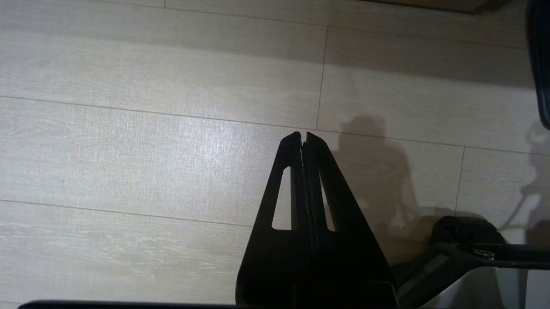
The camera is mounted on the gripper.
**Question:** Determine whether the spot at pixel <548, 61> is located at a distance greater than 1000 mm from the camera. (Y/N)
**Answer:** N.

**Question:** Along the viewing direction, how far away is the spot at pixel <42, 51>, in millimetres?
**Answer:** 545 mm.

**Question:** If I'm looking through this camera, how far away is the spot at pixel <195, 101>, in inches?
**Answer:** 21.7 in.

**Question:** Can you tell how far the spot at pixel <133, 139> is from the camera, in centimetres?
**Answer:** 55.3 cm.

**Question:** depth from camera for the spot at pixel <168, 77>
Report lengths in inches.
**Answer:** 21.6 in.

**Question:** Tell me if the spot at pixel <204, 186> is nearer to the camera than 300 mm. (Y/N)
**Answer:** N.

